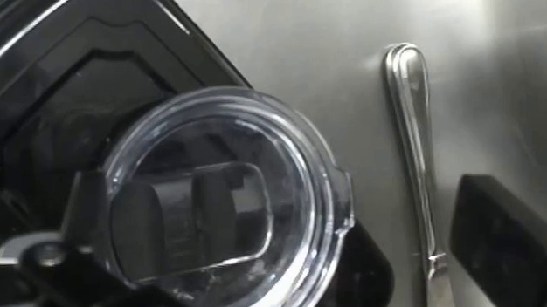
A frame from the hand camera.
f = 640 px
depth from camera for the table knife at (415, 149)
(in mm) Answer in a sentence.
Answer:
The camera sees the table knife at (415, 149) at a depth of 342 mm.
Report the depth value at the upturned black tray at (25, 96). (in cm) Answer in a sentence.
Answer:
From the lens, the upturned black tray at (25, 96) is about 19.9 cm away.
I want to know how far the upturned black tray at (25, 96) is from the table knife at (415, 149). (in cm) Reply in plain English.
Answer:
Straight-line distance, the upturned black tray at (25, 96) to the table knife at (415, 149): 20.9 cm.
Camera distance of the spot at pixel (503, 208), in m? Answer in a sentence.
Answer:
The estimated depth of the spot at pixel (503, 208) from the camera is 0.150 m.
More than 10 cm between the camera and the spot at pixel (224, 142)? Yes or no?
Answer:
Yes.
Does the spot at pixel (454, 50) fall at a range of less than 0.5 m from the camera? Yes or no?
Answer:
Yes.
